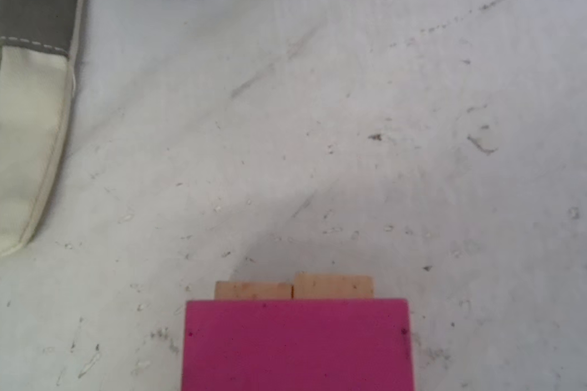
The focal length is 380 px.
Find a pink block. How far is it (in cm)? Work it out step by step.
Position in the image: (287, 360)
Opposite edges: (183, 361), (411, 361)
Size in pixels = 411 - 183 = 228 px
Real size: about 6.0 cm
Depth = focal length * real size / size in pixels = 380 * 6.0 / 228 = 10.0 cm
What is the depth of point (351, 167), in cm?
13.9
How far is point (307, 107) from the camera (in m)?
0.146
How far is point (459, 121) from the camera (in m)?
0.139
